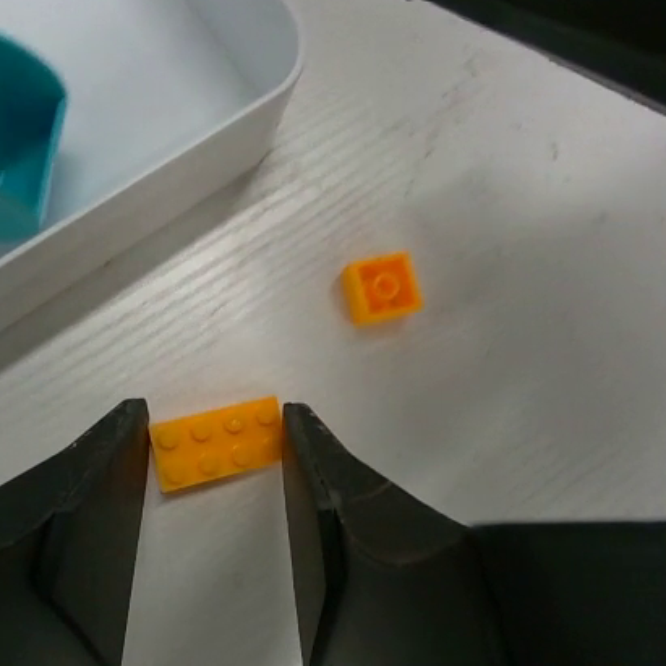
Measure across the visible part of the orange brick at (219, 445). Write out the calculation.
True span ≈ 1.5 cm
Edges: (211, 412), (227, 475)
Apparent span = √((227 − 211)² + (475 − 412)²) = 65 px
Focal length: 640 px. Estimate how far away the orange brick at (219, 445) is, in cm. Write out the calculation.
Distance from the camera = focal length × true span / apparent span = 640 × 1.5 / 65 = 14.8 cm
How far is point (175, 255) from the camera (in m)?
0.165
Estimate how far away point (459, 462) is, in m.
0.167
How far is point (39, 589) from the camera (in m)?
0.068
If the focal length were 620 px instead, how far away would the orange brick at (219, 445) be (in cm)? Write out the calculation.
Distance from the camera = focal length × true span / apparent span = 620 × 1.5 / 65 = 14.3 cm
